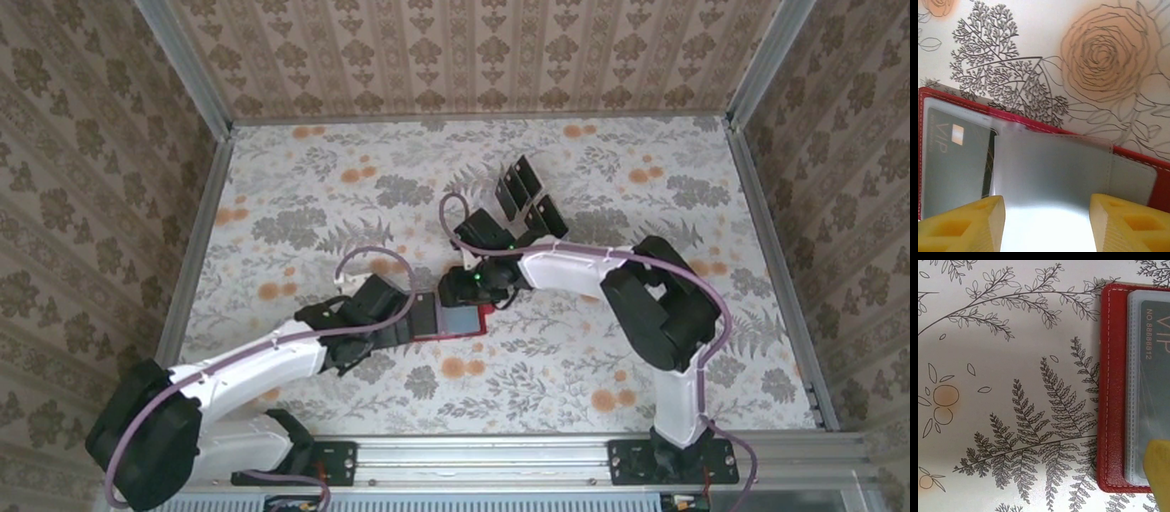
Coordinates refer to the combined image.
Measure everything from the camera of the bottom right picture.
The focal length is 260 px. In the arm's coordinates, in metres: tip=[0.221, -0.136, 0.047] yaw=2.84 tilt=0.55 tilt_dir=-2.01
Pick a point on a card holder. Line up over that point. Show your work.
Card holder: pixel (1113, 398)
Where the gripper would land: (1011, 433)
Offset right in the picture ≈ 0.050 m
Offset up in the picture ≈ 0.017 m
Picture right, in the arm's axes = (cos(yaw), sin(yaw)) = (cos(2.84), sin(2.84)) = (-0.955, 0.297)
Picture up, in the arm's axes = (-sin(yaw), cos(yaw)) = (-0.297, -0.955)
Move = offset right * picture right + offset up * picture up = 0.050 * (-0.955, 0.297) + 0.017 * (-0.297, -0.955) = (-0.053, -0.001) m
Goal = tip + move = (0.221, -0.136) + (-0.053, -0.001) = (0.168, -0.137) m
Distance to move = sqrt((-0.053)^2 + (-0.001)^2) = 0.053 m
Already lined up (within 0.02 m)? 0.053 >= 0.02, so no
